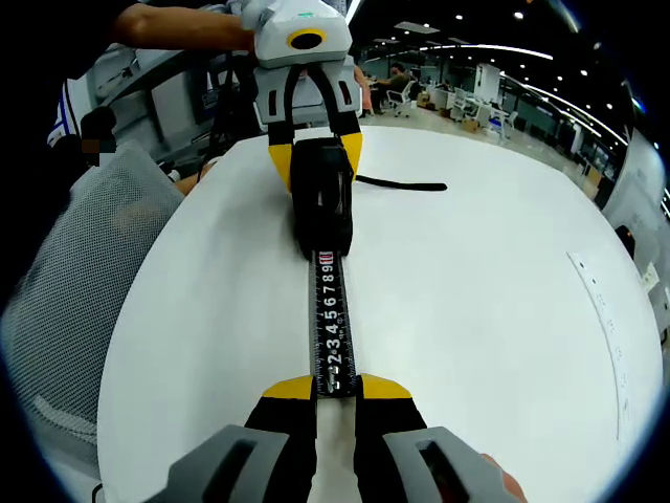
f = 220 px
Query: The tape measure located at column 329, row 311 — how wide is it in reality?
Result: 2.4cm
